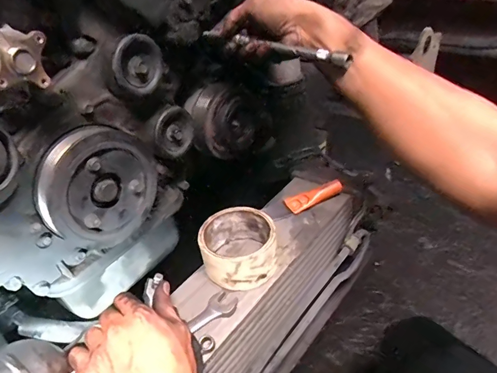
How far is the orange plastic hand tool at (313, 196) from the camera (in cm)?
53.6
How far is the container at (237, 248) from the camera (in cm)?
46.4
